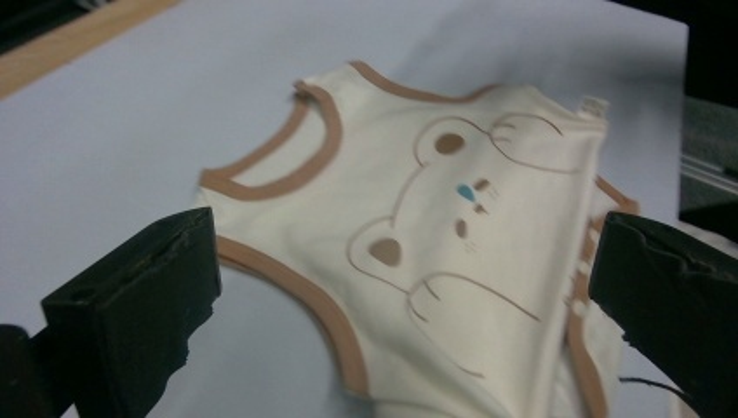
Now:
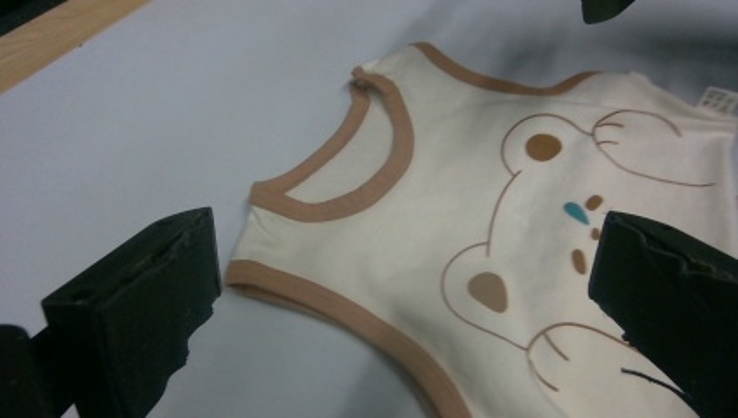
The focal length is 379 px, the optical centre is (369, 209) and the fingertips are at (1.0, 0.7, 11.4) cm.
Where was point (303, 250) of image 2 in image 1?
[240, 221]
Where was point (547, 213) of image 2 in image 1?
[444, 194]
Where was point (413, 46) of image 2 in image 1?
[349, 63]
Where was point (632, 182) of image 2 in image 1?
[516, 169]
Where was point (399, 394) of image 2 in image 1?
[304, 327]
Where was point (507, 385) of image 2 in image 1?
[387, 317]
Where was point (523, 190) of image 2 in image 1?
[427, 177]
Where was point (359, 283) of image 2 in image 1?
[282, 245]
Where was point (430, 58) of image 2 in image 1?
[363, 73]
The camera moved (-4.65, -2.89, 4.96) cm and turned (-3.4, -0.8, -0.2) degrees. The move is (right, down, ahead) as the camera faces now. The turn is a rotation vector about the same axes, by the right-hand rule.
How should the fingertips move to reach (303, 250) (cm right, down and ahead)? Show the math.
Match in image 1: (240, 221)
Lens distortion: small
With the camera's turn undone = (240, 221) rotated by (3.4, 0.8, 0.2) degrees = (246, 198)
Disparity in x = 246 − 303 = -57 px
Pixels from centre = 246 − 369 = -123 px
Depth = (focal length × move right − pixels from centre × move ahead) / disparity = (379 × (-4.65) − (-123) × 4.96) / (-57) = (-1762.35 − (-610.08)) / (-57) = -1152.27 / (-57) = 20.2 cm
Right of the camera = (x − centre x) × depth / focal length = (303 − 369) × 20.2 / 379 = -3.5 cm
Down from the camera = (y − centre y) × depth / focal length = (250 − 209) × 20.2 / 379 = 2.2 cm
Offset = (right, down, depth) − fingertips = (-3.5, 2.2, 20.2) − (1.0, 0.7, 11.4) = (-4.5, 1.5, 8.8) cm
Between the fingers? no
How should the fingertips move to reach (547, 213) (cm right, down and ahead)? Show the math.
Match in image 1: (444, 194)
Lens distortion: small
With the camera's turn undone = (444, 194) rotated by (3.4, 0.8, 0.2) degrees = (450, 172)
Disparity in x = 450 − 547 = -97 px
Pixels from centre = 450 − 369 = 81 px
Depth = (focal length × move right − pixels from centre × move ahead) / disparity = (379 × (-4.65) − 81 × 4.96) / (-97) = (-1762.35 − 401.76) / (-97) = -2164.11 / (-97) = 22.3 cm
Right of the camera = (x − centre x) × depth / focal length = (547 − 369) × 22.3 / 379 = 10.5 cm
Down from the camera = (y − centre y) × depth / focal length = (213 − 209) × 22.3 / 379 = 0.2 cm
Offset = (right, down, depth) − fingertips = (10.5, 0.2, 22.3) − (1.0, 0.7, 11.4) = (9.5, -0.5, 10.9) cm
Between the fingers? no
